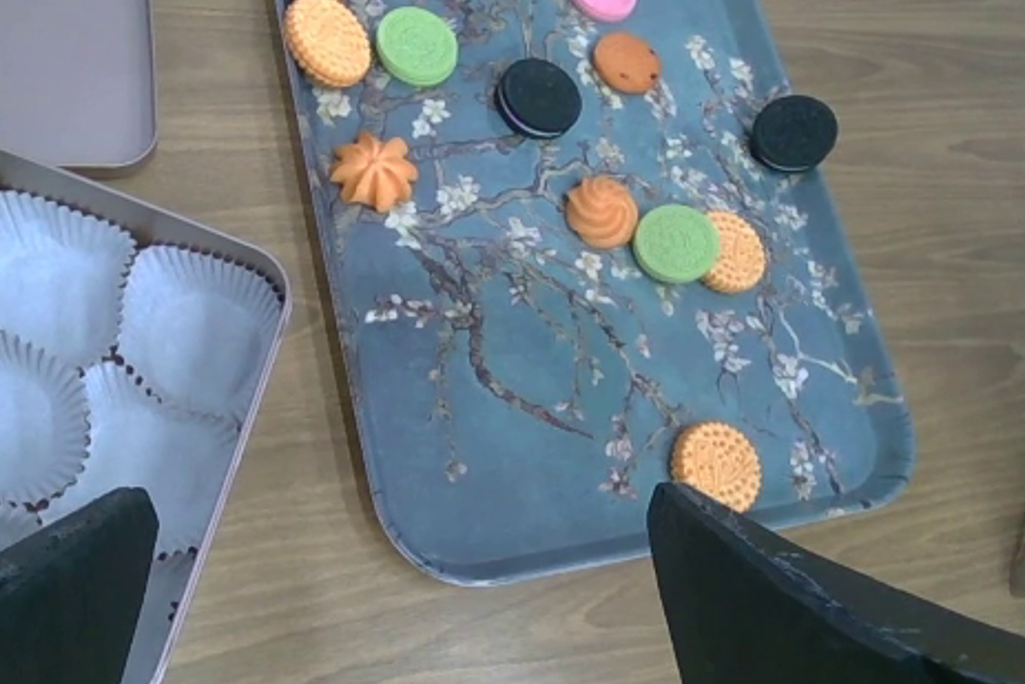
Prompt: Should the camera pan left to bring the orange cookie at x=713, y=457 to the centre of the shot?
Response: no

Prompt: If the image is given a quarter turn counterclockwise, would the orange cookie end up below or above the green disc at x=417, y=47?
Response: above

Prompt: Trimming the image from the top edge downward, which of the orange cookie or the green disc stays visible longer?
Response: the orange cookie

